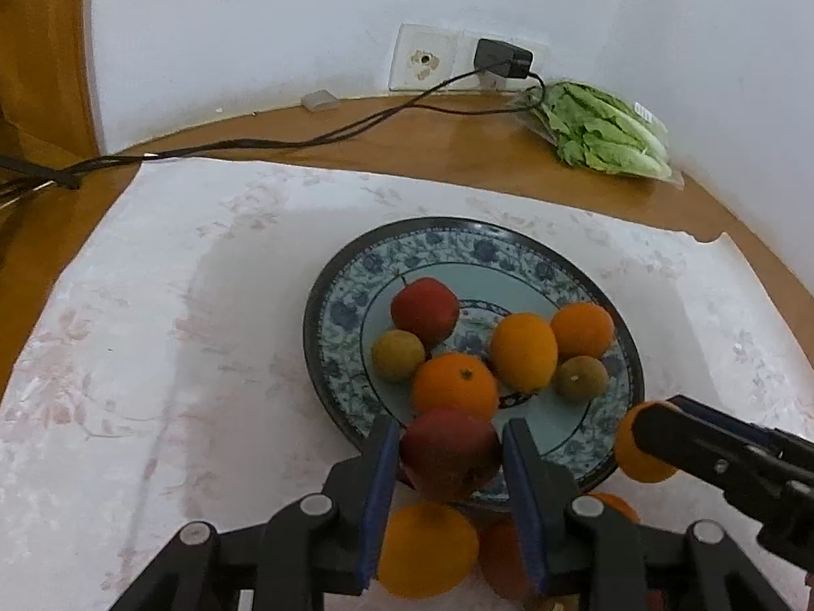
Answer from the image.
> Camera-to-dark red apple at pixel (450, 449) range? Roughly is fine.
4 inches
> From this vantage point, how far off is the blue-patterned plate? Roughly is fine.
10 inches
